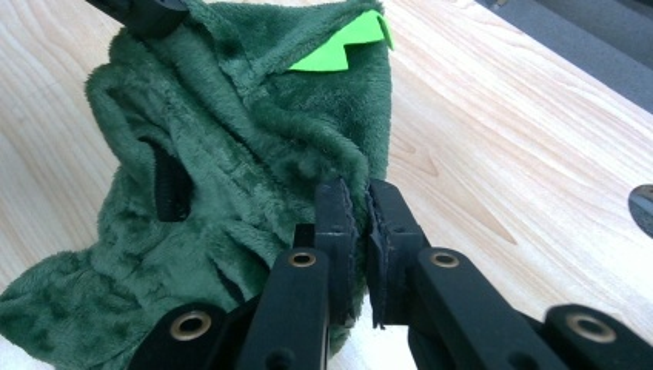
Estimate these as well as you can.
Q1. what is distance of point 71,137 to the camera
Give it in mm.
A1. 258 mm.

Q2. Depth to the spikes, please. Give it in mm.
A2. 113 mm.

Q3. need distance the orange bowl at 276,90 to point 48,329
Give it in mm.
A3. Not in view.

Q4. What's the range from the camera to point 504,178? Give it in mm.
A4. 256 mm.

